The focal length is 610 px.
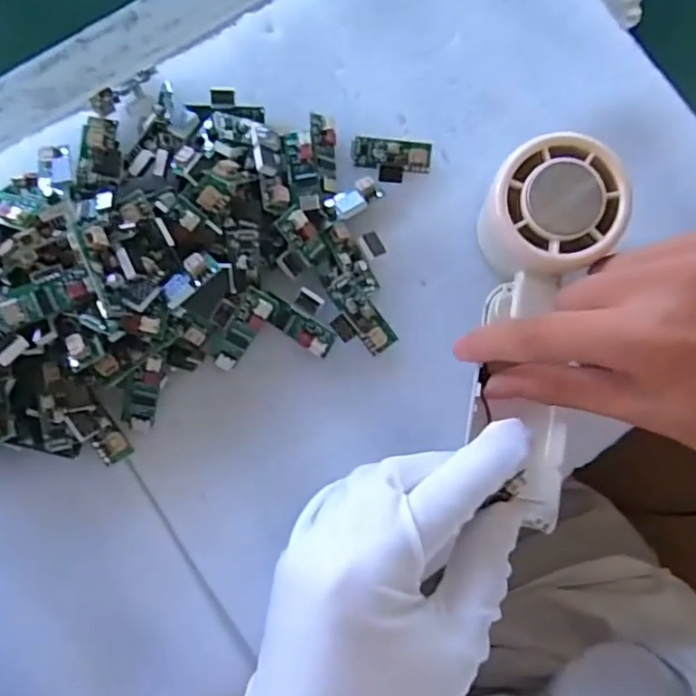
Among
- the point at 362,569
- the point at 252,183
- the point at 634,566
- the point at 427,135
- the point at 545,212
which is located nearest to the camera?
the point at 362,569

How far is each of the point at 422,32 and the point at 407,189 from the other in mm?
89

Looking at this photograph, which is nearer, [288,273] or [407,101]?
[288,273]

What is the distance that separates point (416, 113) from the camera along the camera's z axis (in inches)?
12.09

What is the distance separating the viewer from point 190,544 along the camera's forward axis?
26.6 centimetres

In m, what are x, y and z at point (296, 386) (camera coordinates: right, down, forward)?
(-0.024, 0.018, 0.279)

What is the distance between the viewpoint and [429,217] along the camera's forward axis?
29.8 cm

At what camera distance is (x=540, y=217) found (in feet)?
0.799

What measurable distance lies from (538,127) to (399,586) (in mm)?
234

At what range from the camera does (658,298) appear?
0.201m

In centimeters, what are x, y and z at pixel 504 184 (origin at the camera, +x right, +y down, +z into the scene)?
(6.4, -6.6, 24.6)

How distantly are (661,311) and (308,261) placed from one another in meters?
0.145

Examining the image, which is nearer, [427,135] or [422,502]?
[422,502]

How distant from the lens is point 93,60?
1.082 ft

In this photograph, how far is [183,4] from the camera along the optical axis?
340mm

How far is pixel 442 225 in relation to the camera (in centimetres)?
29.8

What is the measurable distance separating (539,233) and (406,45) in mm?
139

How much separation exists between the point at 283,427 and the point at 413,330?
75 mm

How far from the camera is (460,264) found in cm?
29.5

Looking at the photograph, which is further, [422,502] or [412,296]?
[412,296]

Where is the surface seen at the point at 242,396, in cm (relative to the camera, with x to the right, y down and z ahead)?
(-4.8, 2.2, 27.7)

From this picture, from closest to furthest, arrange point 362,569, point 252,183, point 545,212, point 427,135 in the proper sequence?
point 362,569 → point 545,212 → point 252,183 → point 427,135

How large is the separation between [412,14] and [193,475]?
0.257m
